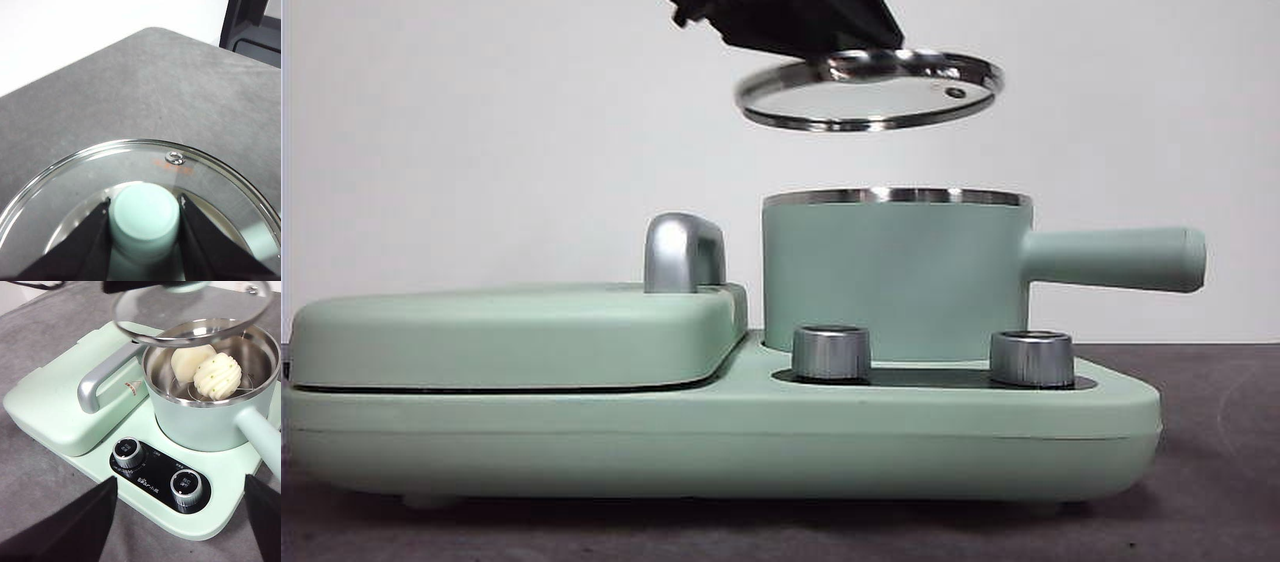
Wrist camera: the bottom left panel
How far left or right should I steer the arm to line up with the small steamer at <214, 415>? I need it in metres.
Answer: right by 0.034
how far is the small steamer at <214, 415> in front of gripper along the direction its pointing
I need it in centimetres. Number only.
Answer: 14.8
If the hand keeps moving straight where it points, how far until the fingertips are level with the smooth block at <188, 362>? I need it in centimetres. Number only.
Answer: 22.8
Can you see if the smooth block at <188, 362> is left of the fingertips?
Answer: no
